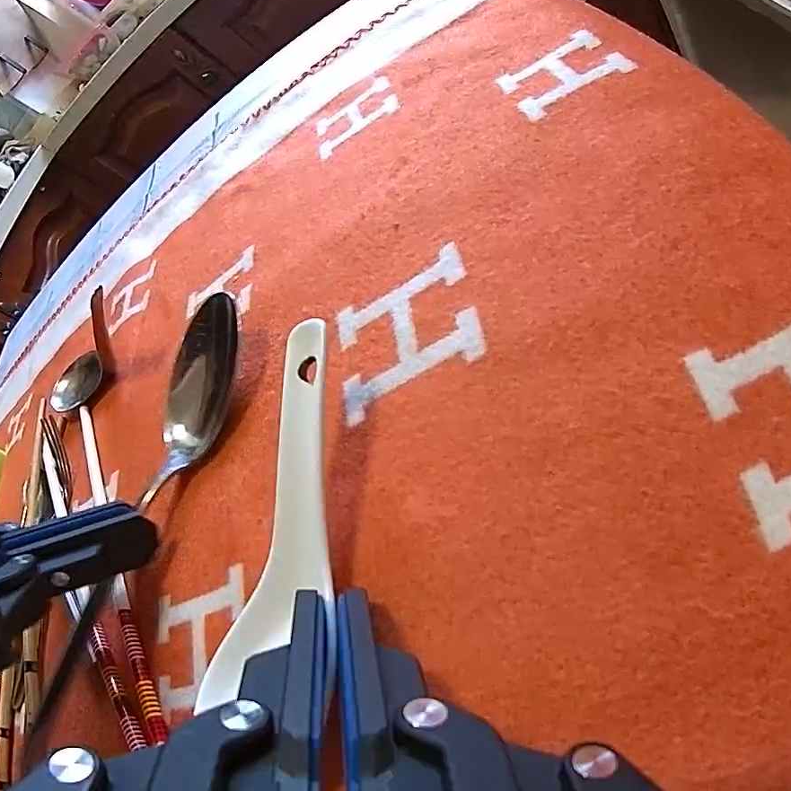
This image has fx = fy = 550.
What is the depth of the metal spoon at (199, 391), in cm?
20.3
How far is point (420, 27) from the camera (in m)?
0.230
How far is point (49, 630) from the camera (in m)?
0.236
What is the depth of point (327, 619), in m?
0.116
